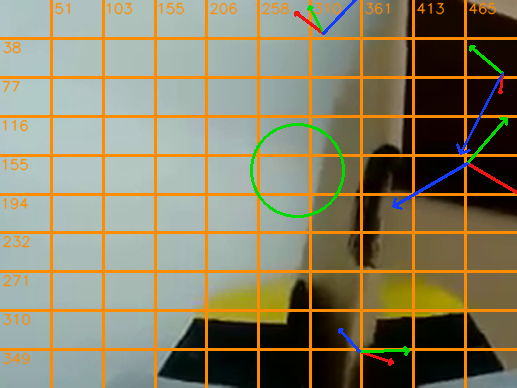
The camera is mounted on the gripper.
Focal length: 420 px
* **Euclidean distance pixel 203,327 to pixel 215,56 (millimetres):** 147
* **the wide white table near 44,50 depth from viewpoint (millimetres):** 192
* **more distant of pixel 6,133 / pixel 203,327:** pixel 6,133
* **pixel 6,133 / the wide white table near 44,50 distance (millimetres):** 50
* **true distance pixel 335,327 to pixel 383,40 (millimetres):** 79
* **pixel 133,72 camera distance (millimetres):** 193
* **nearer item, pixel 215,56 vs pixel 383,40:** pixel 383,40
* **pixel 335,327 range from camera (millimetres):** 95
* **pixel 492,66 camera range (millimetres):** 124
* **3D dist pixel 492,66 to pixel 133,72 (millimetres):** 159
